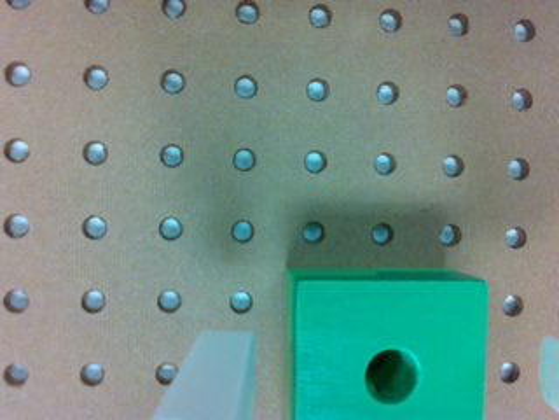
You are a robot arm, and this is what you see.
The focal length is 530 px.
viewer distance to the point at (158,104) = 17 cm.
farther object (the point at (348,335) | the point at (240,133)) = The point at (240,133).
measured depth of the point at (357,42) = 18 cm.
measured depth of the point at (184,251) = 18 cm.
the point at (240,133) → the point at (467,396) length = 11 cm.
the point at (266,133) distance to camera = 18 cm.
